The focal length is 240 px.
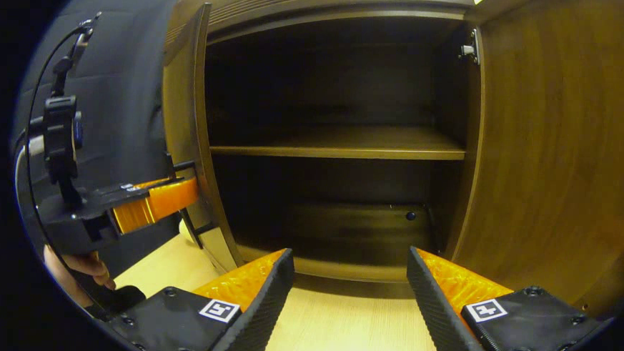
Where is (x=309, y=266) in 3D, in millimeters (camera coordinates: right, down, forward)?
(-12, 225, 465)

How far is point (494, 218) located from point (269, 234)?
0.521m

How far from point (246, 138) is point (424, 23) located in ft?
1.340

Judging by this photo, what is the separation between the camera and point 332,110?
0.603 metres

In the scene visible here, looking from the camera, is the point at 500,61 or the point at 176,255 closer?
the point at 500,61

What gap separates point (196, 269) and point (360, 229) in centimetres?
48.7

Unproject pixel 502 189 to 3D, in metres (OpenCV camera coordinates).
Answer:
(0.192, 0.022, 0.175)

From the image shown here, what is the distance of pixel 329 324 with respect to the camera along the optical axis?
0.385 m

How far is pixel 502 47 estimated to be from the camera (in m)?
0.130

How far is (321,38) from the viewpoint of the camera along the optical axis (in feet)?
1.317

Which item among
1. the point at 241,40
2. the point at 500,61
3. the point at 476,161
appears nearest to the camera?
the point at 500,61

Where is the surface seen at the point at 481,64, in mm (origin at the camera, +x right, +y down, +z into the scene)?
(191, -144, 180)

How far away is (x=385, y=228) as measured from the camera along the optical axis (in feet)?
1.858

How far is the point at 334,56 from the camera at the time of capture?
21.14 inches

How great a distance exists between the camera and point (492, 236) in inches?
7.47

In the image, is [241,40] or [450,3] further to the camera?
[241,40]

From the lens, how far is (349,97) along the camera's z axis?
57.3 centimetres

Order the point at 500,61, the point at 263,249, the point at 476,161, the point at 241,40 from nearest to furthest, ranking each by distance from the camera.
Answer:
1. the point at 500,61
2. the point at 476,161
3. the point at 241,40
4. the point at 263,249

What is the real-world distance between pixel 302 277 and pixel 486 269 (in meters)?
0.453

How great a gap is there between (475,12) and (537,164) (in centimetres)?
21.9

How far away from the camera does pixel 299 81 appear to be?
600mm

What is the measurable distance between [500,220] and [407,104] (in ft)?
1.470

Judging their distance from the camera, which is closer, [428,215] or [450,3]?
[450,3]
